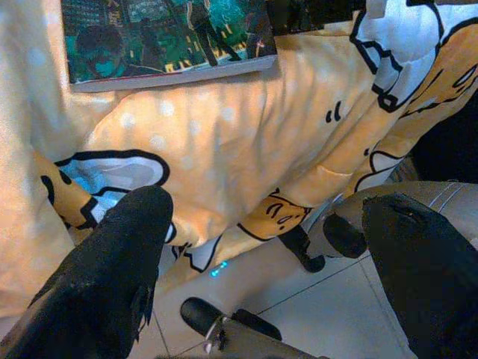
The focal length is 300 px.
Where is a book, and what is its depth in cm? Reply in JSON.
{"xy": [127, 44], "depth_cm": 20.7}
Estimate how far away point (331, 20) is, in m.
0.21
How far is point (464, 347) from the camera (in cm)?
6.0
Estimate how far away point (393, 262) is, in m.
0.08
